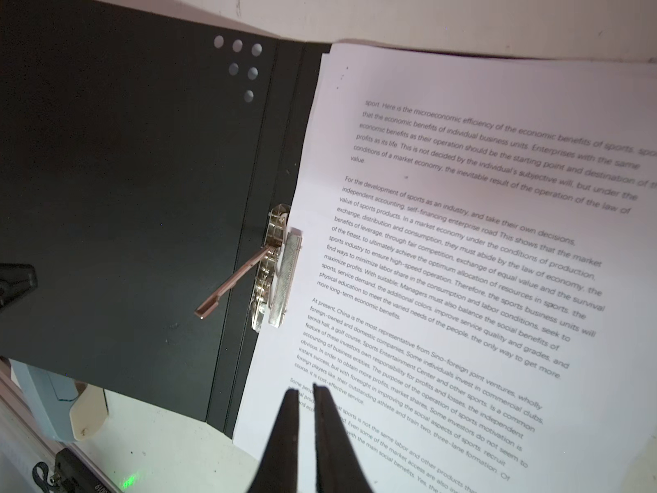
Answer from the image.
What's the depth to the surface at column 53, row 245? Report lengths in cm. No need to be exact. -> ~22 cm
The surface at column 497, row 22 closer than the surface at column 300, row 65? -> Yes
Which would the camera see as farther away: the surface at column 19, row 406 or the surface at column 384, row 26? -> The surface at column 19, row 406
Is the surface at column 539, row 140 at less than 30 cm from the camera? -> Yes
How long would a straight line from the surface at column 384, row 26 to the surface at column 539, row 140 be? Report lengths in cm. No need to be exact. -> ~11 cm
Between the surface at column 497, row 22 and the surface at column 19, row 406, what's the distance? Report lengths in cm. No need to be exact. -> ~68 cm
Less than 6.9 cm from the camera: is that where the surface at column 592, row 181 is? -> No
